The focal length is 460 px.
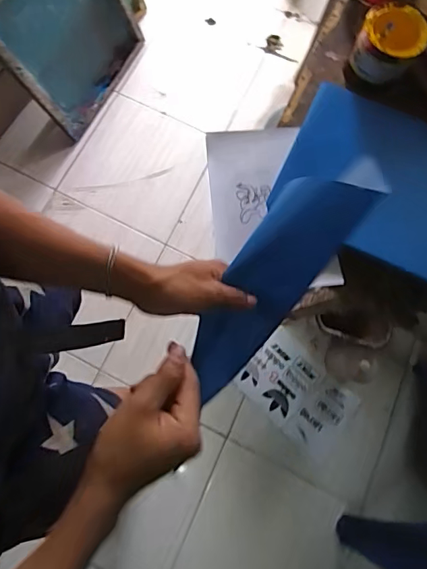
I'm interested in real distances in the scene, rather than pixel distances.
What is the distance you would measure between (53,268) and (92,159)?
1.113 meters

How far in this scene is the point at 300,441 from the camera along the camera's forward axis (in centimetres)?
138.7

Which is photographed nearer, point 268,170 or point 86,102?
point 268,170

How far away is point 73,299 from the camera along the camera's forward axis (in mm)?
806

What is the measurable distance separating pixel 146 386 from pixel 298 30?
5.076ft

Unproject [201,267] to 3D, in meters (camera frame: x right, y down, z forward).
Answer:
(-0.012, -0.028, 0.464)

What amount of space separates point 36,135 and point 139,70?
423mm

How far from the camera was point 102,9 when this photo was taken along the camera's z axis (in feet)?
4.151

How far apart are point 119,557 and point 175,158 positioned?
1084 millimetres

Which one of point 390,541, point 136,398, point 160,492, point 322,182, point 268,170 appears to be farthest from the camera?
point 160,492

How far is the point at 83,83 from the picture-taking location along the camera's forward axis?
135.3cm

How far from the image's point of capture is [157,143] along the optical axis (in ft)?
4.782

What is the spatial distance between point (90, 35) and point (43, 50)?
0.195m

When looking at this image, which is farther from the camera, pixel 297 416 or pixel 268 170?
pixel 297 416

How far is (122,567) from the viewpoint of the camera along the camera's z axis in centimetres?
134.7

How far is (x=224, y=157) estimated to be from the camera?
818 mm

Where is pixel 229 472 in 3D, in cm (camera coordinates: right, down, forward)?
(4.4, 45.0, 137.3)

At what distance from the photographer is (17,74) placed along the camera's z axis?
3.596ft

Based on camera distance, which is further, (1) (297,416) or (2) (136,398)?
(1) (297,416)

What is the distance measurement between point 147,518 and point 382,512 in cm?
62.7

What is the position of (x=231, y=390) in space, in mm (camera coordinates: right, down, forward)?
(53, 257, 1404)

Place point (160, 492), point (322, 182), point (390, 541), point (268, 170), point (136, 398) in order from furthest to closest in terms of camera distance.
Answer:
point (160, 492), point (390, 541), point (268, 170), point (322, 182), point (136, 398)

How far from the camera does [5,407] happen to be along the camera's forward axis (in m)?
0.454
